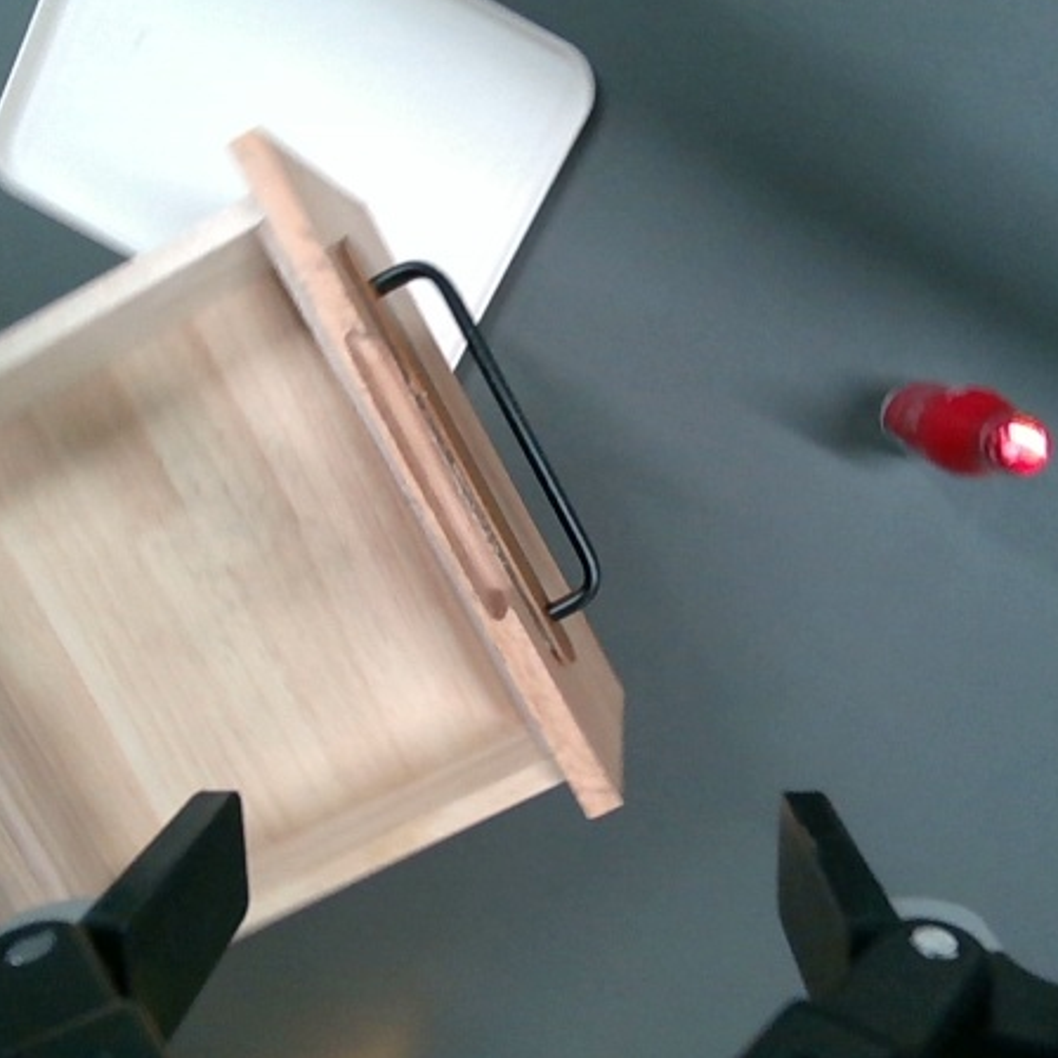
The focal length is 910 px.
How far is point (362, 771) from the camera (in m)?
0.480
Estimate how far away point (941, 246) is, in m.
0.612
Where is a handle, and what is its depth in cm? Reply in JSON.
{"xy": [414, 270], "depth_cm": 38.4}
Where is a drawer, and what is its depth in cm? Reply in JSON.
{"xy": [199, 532], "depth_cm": 47.3}
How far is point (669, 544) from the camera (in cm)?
66.1
